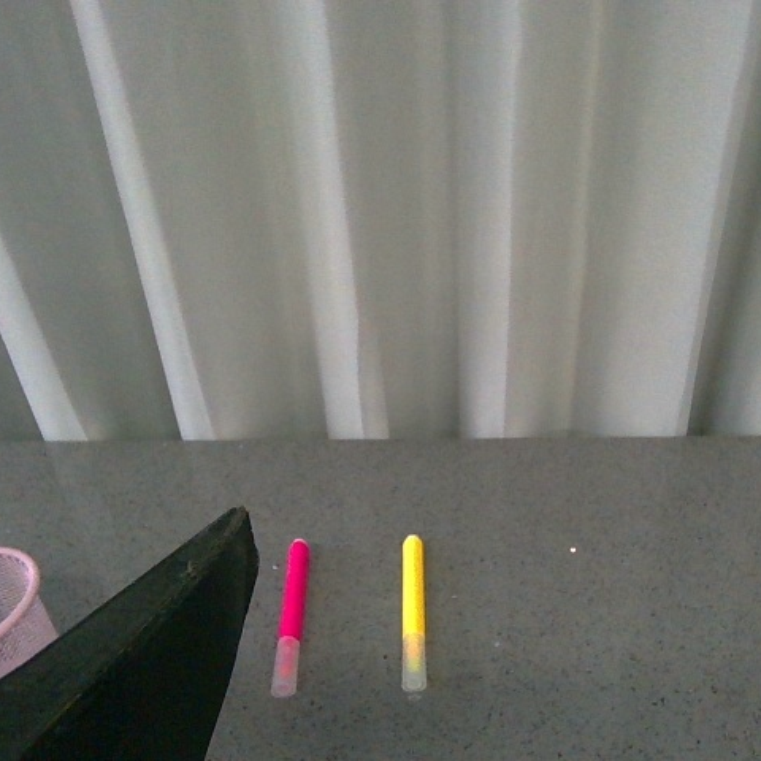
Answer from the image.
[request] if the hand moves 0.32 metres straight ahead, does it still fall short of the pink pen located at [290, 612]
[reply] nope
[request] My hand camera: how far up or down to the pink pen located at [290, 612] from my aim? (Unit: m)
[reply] 0.284 down
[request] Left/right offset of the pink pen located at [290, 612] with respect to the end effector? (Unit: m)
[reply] 0.121 left
